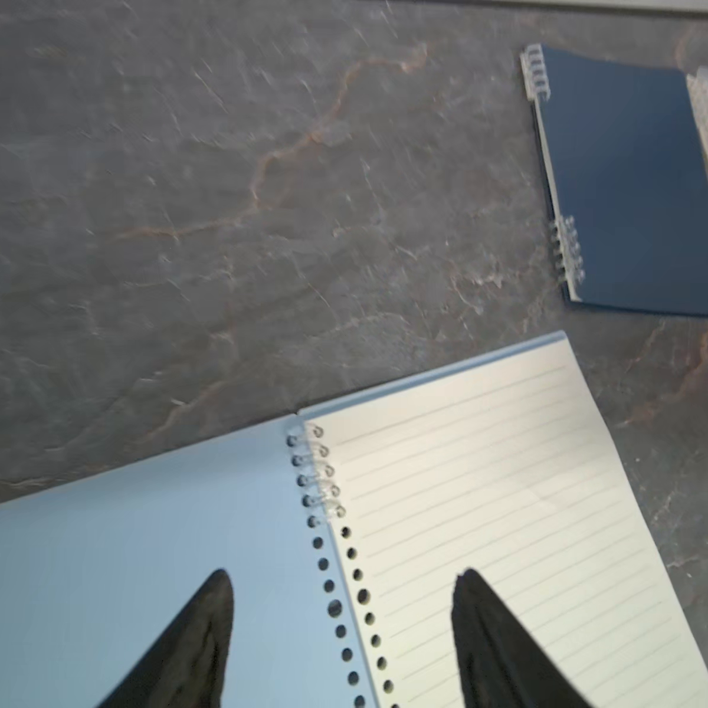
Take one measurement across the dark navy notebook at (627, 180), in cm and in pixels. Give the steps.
Physical size ≈ 20.9 cm
Edge pixels: (598, 60), (659, 312)
Size in the image = sqrt((659 - 598)^2 + (312 - 60)^2) = 259 px
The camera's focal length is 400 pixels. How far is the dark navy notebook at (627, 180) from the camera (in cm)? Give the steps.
Distance from the camera = focal length * physical size / size in the image = 400 * 20.9 / 259 = 32.3 cm
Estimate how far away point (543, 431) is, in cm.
23.7
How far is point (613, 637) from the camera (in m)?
0.214
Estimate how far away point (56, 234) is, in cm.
20.8
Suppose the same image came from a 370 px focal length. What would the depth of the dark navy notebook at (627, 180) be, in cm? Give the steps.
Distance from the camera = focal length * physical size / size in the image = 370 * 20.9 / 259 = 29.9 cm
